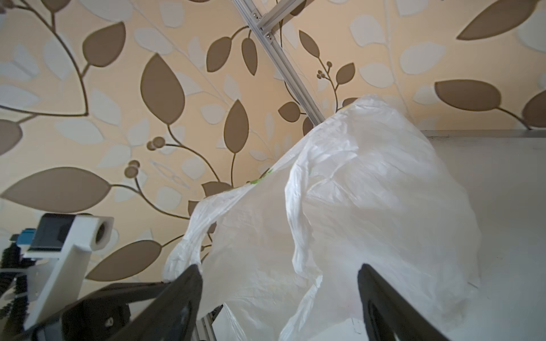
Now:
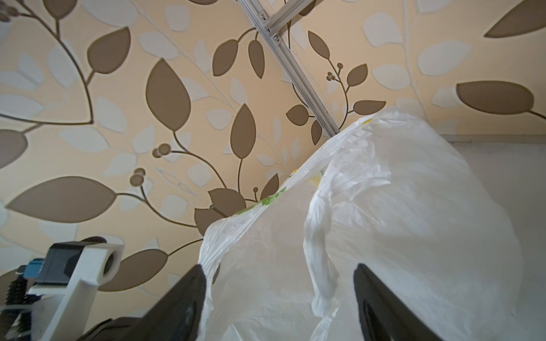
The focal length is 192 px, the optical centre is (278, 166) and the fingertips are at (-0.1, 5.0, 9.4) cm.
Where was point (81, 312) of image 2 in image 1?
[75, 276]
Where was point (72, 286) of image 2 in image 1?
[66, 250]
